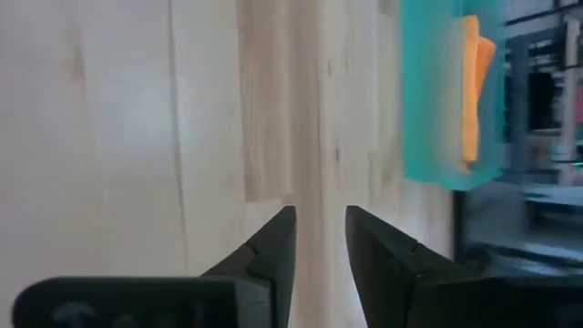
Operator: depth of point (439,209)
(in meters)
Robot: Approximately 0.456 m.
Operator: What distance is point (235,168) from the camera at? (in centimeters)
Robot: Approximately 19.9 cm.
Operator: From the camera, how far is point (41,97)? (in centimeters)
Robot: Approximately 12.8 cm.
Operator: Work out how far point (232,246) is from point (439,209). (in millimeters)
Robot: Approximately 372 mm.
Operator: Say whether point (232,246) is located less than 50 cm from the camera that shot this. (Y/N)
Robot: Y.
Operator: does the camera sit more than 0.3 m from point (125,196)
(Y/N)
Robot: N.
